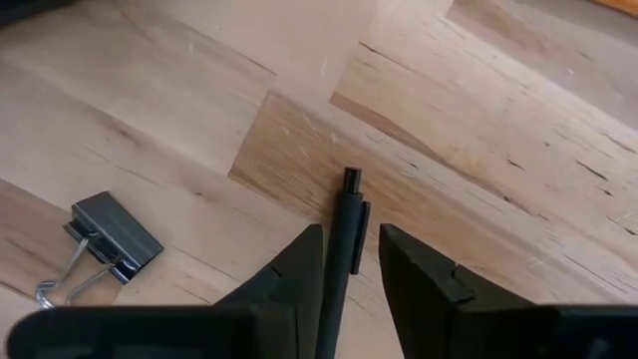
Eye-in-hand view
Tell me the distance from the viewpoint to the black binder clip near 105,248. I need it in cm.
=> 12.2cm
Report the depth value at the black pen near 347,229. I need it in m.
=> 0.122m
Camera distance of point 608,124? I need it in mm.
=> 120mm
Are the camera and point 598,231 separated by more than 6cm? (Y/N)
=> Y
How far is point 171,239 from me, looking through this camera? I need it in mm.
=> 128mm
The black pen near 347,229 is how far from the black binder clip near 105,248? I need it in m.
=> 0.092m
